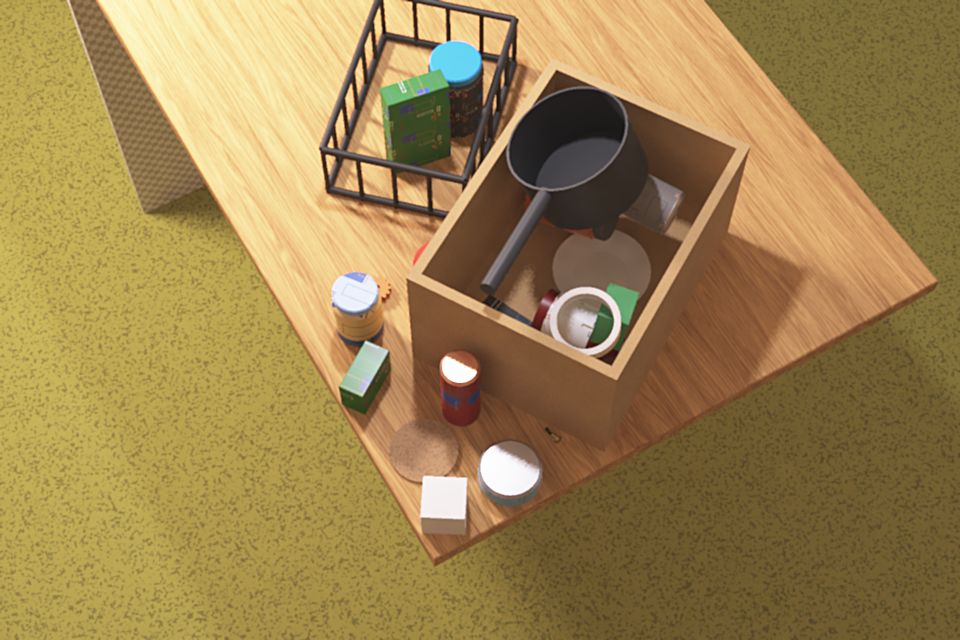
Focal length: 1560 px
What's the depth to the cube at (444, 505), in cm?
I'd estimate 201 centimetres.
Checking: how far is the can at (460, 387) from the cube at (444, 505), in cm?
Roughly 15 centimetres in a straight line.
Estimate the camera's range to the jar at (357, 309). Measure in cm.
Close to 210 centimetres.
hey which is further back, the spot at (560, 26) or the can at (460, 387)
The spot at (560, 26) is the more distant one.
